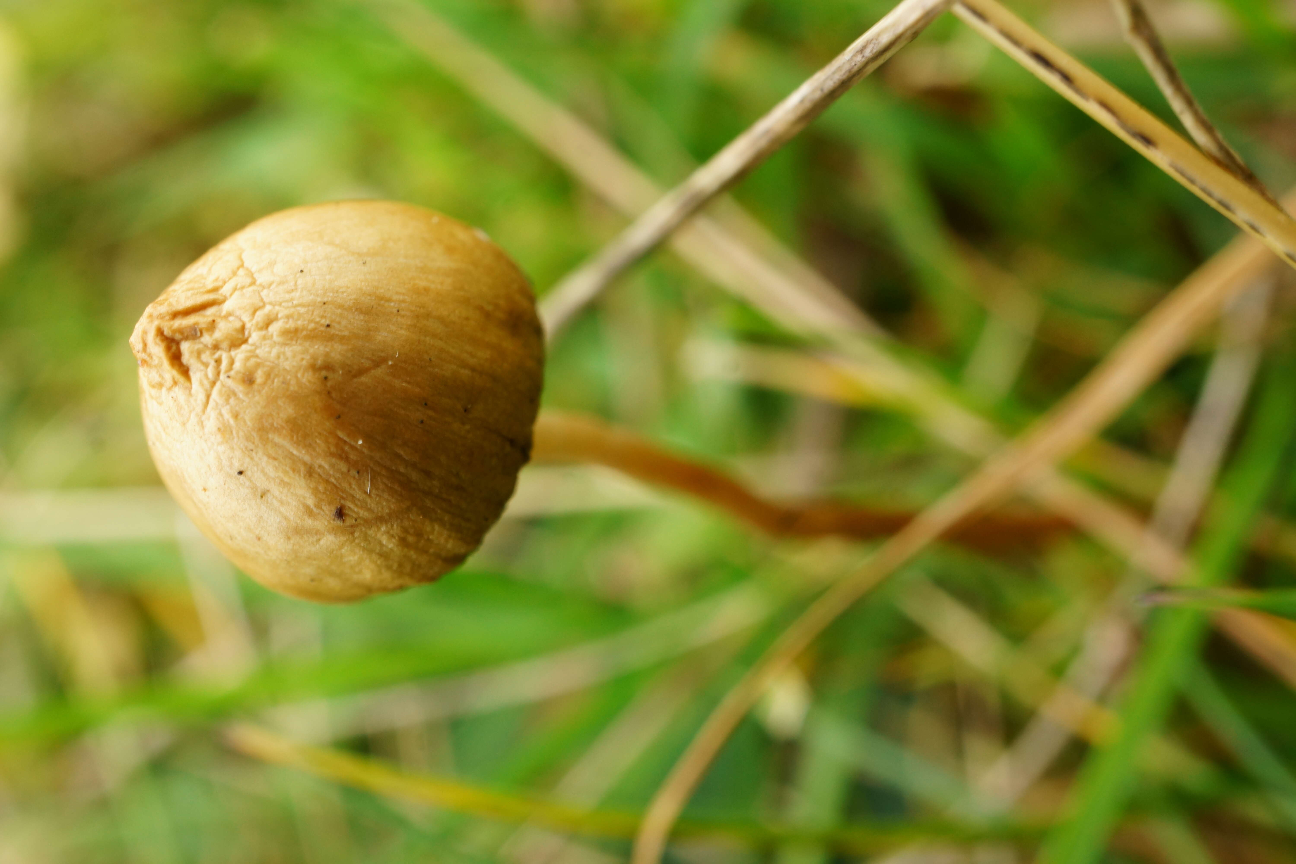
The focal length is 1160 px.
[request] Between pixel (790, 372) and pixel (424, 447), which is nearer the lens?
[reply] pixel (424, 447)
[request] depth from camera for the mushroom cap at (345, 395)
In cm, please. A rough figure will do. Leave out the unit.
[reply] 4
[request] From pixel (790, 372), how far is the mushroom cap at (345, 395) in cm? A rough figure will do. Leave out the unit.
[reply] 4
[request] How much distance separates the camera from the straw-colored stem at (568, 814) in cm? A rough figure will do. Leave out the unit.
[reply] 6
[request] Estimate the distance from the camera to pixel (916, 659). In cm, please. A rough figure will do. Leave out the unit.
[reply] 7
[request] distance camera pixel (1248, 345)
In cm, please. A rough figure will do. Leave out the unit.
[reply] 6
